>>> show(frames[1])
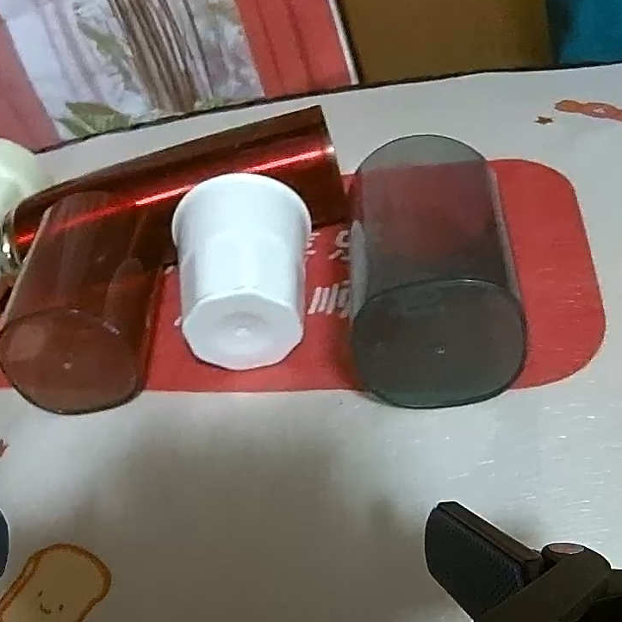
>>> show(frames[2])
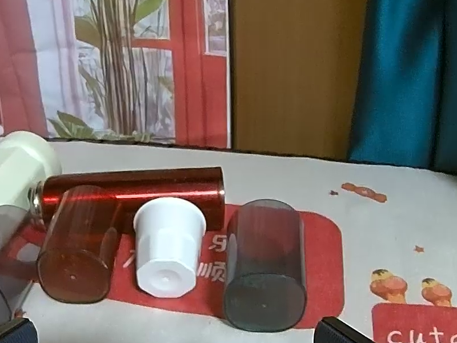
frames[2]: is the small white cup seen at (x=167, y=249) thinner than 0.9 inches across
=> Nope.
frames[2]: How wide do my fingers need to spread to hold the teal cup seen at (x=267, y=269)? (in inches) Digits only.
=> 2.2
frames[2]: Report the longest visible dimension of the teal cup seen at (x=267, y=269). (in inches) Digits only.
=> 4.3
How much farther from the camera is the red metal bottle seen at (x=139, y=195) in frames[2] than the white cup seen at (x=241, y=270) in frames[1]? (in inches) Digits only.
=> 6.2
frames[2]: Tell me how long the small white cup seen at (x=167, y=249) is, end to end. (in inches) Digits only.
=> 3.4
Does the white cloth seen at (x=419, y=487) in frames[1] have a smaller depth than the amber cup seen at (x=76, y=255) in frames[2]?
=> Yep.
